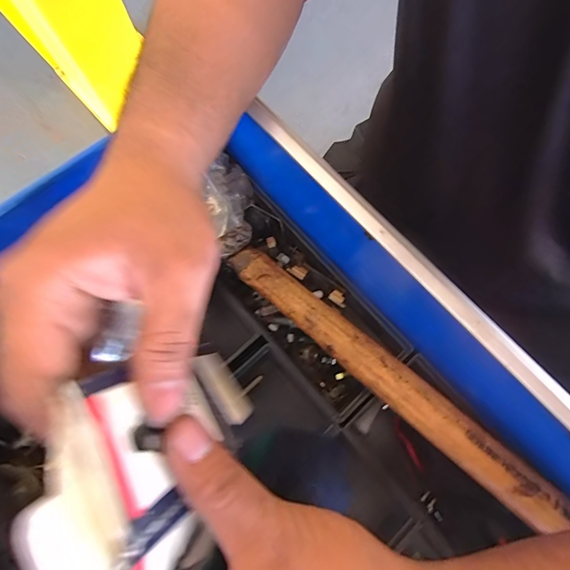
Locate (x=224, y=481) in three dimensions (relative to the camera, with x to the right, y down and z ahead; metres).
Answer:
(-0.023, 0.075, 0.146)

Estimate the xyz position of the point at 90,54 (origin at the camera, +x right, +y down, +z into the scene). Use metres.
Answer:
(-0.571, -0.683, 1.102)

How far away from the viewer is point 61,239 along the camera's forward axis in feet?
0.463

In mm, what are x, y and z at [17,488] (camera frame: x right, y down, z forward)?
(-212, 163, 317)

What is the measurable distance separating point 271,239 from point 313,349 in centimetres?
11.8

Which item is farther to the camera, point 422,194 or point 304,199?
point 304,199

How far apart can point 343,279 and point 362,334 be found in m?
0.067

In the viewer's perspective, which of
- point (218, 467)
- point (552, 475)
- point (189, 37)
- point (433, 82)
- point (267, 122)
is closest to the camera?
point (218, 467)

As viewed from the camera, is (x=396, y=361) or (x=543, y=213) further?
(x=396, y=361)

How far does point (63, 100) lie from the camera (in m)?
0.942

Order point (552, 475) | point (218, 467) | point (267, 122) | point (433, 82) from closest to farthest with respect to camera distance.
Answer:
point (218, 467), point (433, 82), point (267, 122), point (552, 475)

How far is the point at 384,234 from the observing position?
244mm

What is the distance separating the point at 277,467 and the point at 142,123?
199 millimetres

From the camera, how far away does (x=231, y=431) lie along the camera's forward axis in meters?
0.199

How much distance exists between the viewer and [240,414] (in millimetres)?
208

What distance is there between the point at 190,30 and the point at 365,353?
251 millimetres

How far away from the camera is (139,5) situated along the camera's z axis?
3.800 feet

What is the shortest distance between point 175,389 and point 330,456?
0.134 metres

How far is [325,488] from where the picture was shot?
222 millimetres

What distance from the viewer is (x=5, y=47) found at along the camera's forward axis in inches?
46.91

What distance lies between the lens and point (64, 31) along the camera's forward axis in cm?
97.7

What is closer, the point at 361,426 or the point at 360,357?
the point at 360,357

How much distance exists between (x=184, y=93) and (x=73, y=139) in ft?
3.290
